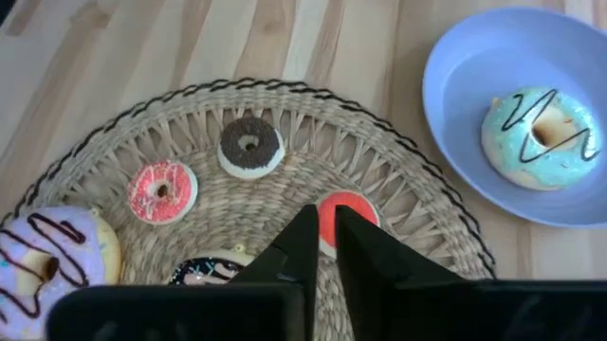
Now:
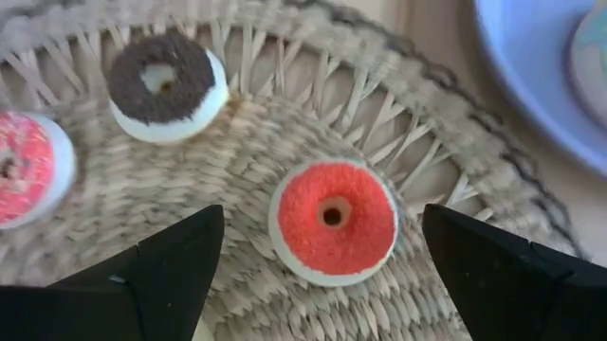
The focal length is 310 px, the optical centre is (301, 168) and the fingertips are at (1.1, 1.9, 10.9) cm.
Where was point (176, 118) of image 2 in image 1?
[259, 166]
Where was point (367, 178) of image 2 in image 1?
[363, 201]
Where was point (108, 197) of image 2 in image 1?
[214, 209]
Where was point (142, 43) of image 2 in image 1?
[238, 122]
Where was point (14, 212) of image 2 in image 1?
[172, 215]
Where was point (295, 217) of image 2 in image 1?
[325, 221]
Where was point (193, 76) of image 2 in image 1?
[269, 142]
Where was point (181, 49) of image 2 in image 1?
[261, 127]
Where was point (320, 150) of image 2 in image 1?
[336, 184]
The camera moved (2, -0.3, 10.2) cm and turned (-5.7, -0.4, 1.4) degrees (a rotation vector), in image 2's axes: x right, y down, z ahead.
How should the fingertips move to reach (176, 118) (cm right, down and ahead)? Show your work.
In image 1: (259, 166)
Lens distortion: small
Corrected for the turn = (259, 166) rotated by (5.7, 0.4, -1.4) degrees = (261, 136)
Parallax in x = 261 − 176 = 85 px
Pixels from centre = 261 − 301 = -40 px
Depth = (focal length × move right − pixels from centre × move ahead) ÷ parallax = (310 × 2 − (-40) × 10.2) ÷ 85 = (620 − (-408)) ÷ 85 = 1028 ÷ 85 = 12.1 cm
Right of the camera = (x − centre x) × depth ÷ focal length = (176 − 301) × 12.1 ÷ 310 = -4.9 cm
Down from the camera = (y − centre y) × depth ÷ focal length = (118 − 168) × 12.1 ÷ 310 = -2.0 cm
Offset = (right, down, depth) − fingertips = (-4.9, -2.0, 12.1) − (1.1, 1.9, 10.9) = (-6.0, -3.9, 1.2) cm
Between the fingers? no
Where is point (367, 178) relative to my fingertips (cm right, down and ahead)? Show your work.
In image 1: (363, 201)
Lens distortion: small
Corrected for the turn = (363, 201) rotated by (5.7, 0.4, -1.4) degrees = (365, 169)
Parallax in y = 169 − 178 = -9 px, too small to triangulate
Estimated depth ≈ 11.6 cm
Right of the camera = (x − centre x) × depth ÷ focal length = (367 − 301) × 11.6 ÷ 310 = 2.5 cm
Down from the camera = (y − centre y) × depth ÷ focal length = (178 − 168) × 11.6 ÷ 310 = 0.4 cm
Offset = (right, down, depth) − fingertips = (2.5, 0.4, 11.6) − (1.1, 1.9, 10.9) = (1.4, -1.5, 0.7) cm
Between the fingers? maybe
